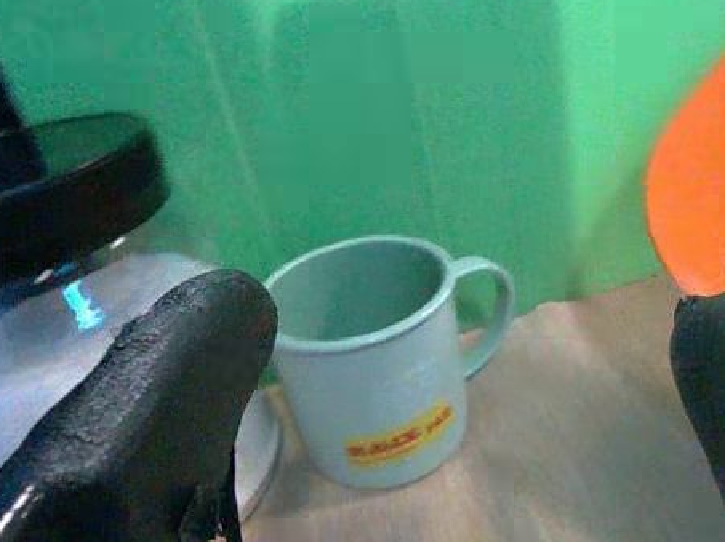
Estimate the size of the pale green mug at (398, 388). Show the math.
Actual size ≈ 10.9 cm
Edges: (386, 235), (406, 484)
Size in the image = √((406 − 386)² + (484 − 235)²) = 250 px
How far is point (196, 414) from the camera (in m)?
0.074
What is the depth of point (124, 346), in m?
0.072
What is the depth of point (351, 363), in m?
0.241
